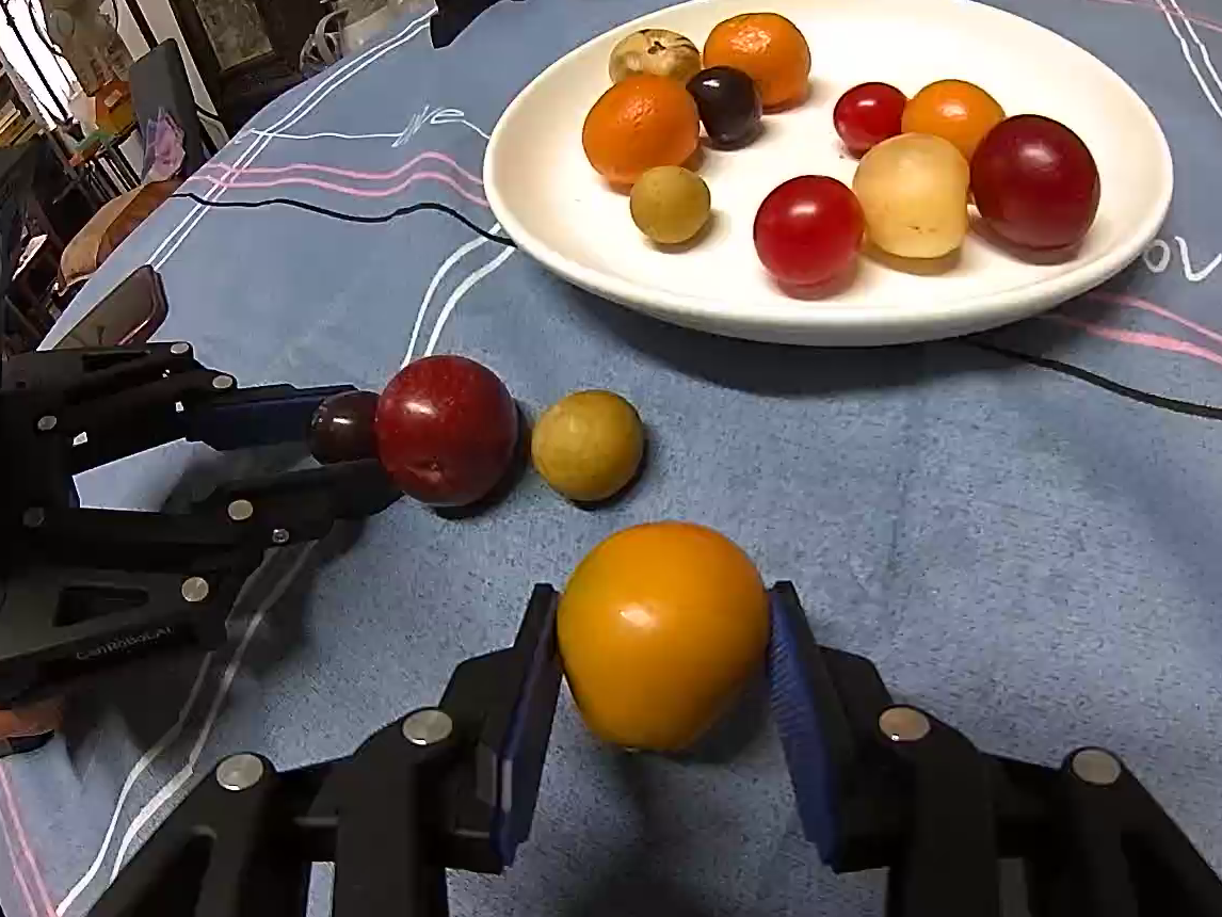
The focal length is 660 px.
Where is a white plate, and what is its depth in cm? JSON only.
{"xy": [893, 35], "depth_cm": 26.4}
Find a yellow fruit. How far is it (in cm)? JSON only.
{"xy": [662, 613], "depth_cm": 9.8}
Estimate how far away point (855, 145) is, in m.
0.214
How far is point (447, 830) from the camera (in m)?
0.061
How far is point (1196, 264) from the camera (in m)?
0.163
